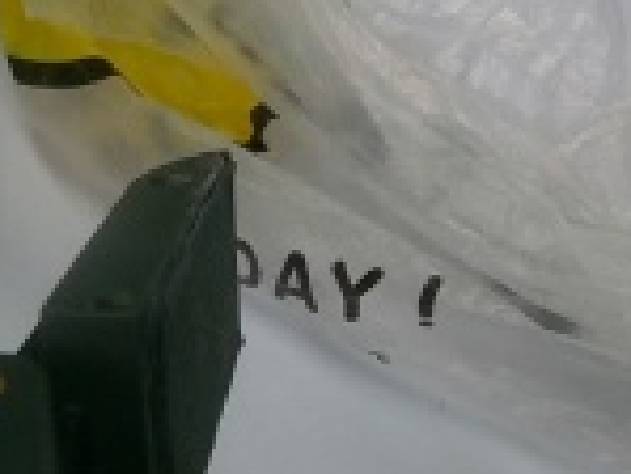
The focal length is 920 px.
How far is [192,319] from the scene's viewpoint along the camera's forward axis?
8.4cm

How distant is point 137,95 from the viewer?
21.0 centimetres

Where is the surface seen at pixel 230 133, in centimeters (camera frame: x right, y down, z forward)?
(-1.9, -2.4, 21.3)

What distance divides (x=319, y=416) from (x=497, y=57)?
9.9 centimetres

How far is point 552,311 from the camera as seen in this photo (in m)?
0.173

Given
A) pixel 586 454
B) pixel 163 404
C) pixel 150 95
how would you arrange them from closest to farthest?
pixel 163 404, pixel 586 454, pixel 150 95

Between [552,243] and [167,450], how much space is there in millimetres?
111

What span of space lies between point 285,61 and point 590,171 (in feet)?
0.235

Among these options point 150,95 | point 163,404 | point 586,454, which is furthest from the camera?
point 150,95

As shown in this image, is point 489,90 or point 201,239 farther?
point 489,90

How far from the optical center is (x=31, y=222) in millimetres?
243

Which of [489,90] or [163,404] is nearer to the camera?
[163,404]

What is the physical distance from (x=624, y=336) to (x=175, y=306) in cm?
12.2

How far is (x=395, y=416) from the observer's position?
0.622 ft

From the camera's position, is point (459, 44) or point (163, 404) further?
point (459, 44)

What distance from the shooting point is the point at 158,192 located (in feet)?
0.312

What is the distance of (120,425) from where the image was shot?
75 mm

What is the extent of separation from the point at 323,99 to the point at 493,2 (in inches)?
2.98

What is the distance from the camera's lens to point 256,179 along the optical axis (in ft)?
0.661

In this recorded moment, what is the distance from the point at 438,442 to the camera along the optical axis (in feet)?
0.605

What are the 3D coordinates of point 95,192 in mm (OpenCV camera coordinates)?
(-56, -12, 243)

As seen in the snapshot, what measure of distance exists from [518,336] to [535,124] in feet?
0.189

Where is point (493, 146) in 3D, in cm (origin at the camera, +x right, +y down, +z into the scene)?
(3.8, -2.0, 19.5)
